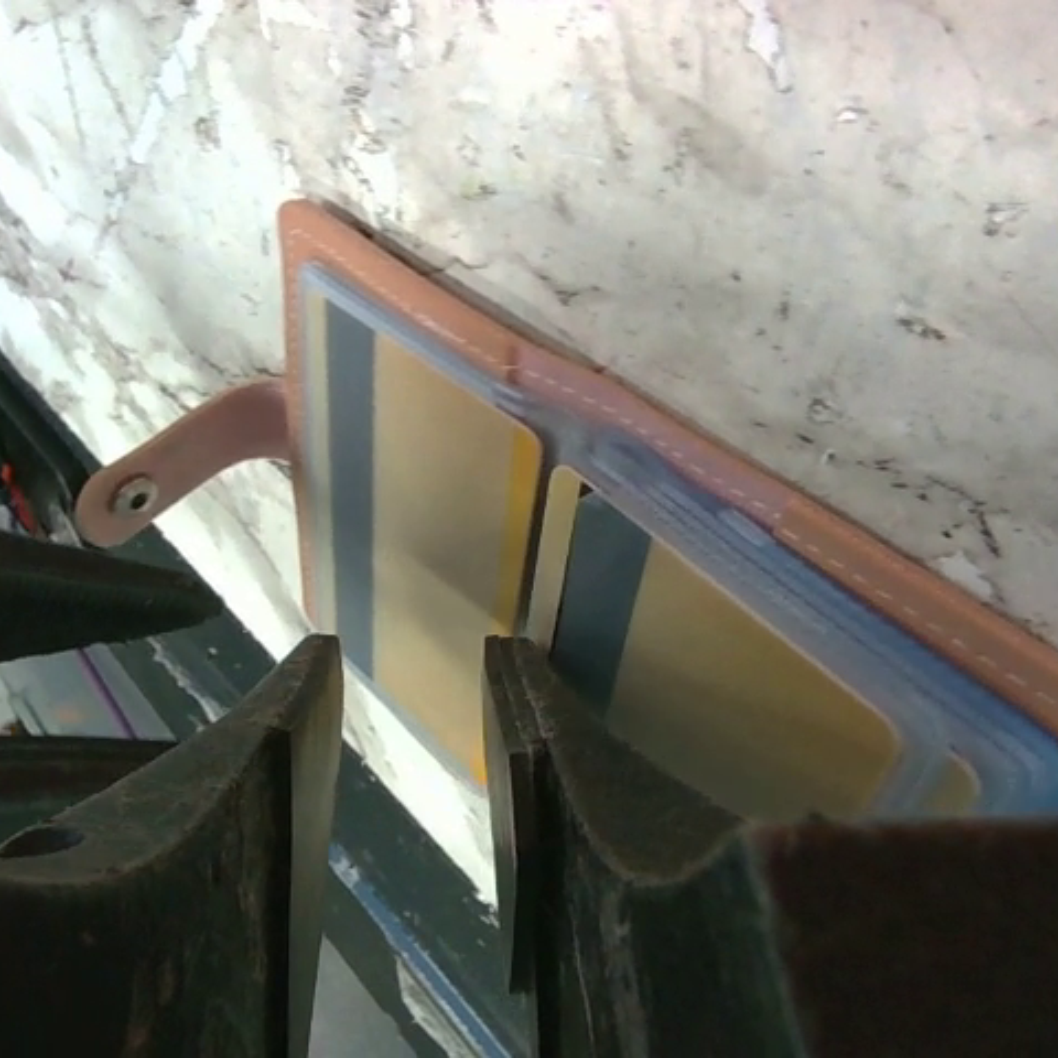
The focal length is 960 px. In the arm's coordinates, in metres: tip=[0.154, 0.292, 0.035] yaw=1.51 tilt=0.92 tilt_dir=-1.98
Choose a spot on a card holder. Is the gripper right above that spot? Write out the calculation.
Card holder: at (519, 508)
Spot straight below the gripper: (484, 616)
Error right in the image ≈ 0.008 m
Error up in the image ≈ 0.026 m
Image right, in the arm's axes = (cos(yaw), sin(yaw)) = (cos(1.51), sin(1.51)) = (0.061, 0.998)
Image up, in the arm's axes = (-sin(yaw), cos(yaw)) = (-0.998, 0.061)
Move = error right × image right + error up × image up = 0.008 × (0.061, 0.998) + 0.026 × (-0.998, 0.061) = (-0.025, 0.010) m
Goal = tip + move = (0.154, 0.292) + (-0.025, 0.010) = (0.129, 0.302) m
Distance to move = √((-0.025)² + 0.010²) = 0.027 m
Lined up (within 0.02 m)? 0.027 ≥ 0.02, so no
